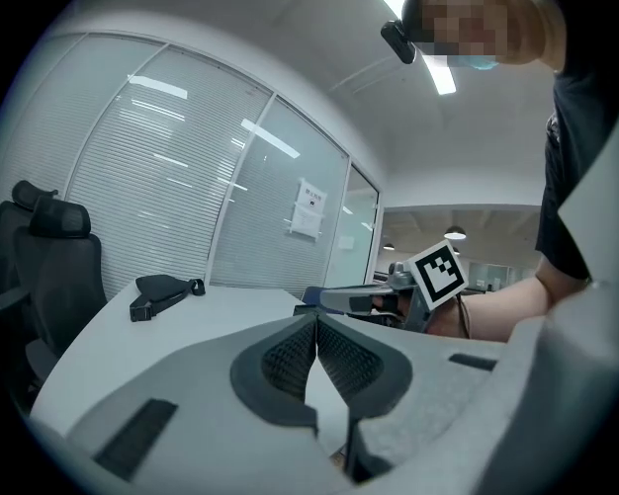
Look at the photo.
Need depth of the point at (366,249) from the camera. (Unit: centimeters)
Around 207.0 cm.

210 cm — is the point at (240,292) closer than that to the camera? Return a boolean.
True

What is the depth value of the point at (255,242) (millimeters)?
Around 1025 mm.

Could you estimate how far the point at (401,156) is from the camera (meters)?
Around 2.119 m.

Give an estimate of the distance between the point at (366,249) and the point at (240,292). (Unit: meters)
Around 1.749 m.

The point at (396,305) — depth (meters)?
Around 0.164 m.

